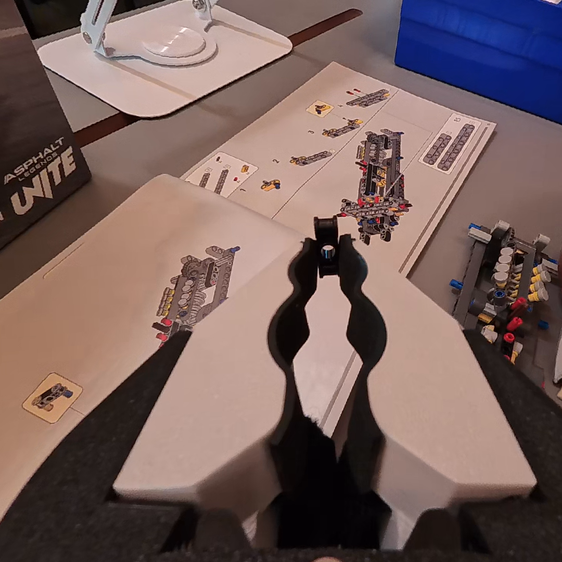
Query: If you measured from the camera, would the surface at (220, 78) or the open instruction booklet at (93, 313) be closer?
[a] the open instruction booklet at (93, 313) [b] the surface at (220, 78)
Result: a
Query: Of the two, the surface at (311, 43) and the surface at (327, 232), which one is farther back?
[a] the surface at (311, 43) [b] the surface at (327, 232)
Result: a
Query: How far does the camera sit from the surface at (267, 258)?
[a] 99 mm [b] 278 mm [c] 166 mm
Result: b
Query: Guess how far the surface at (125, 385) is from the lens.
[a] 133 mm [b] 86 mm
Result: b
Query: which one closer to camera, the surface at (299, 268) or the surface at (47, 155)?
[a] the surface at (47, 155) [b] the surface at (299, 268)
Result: b
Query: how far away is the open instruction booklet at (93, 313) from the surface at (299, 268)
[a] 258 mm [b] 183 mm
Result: b
